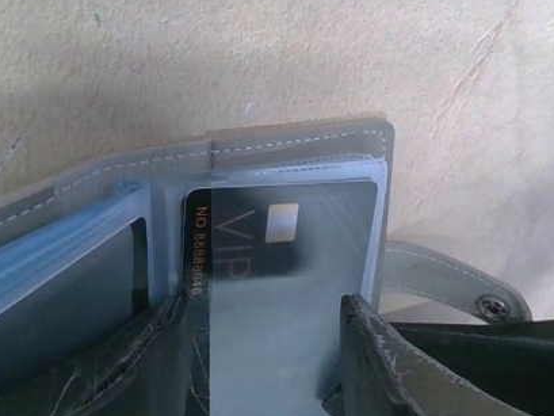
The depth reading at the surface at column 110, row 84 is 4.9in.
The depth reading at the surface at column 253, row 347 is 6.4in.
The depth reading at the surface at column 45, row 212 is 4.8in.
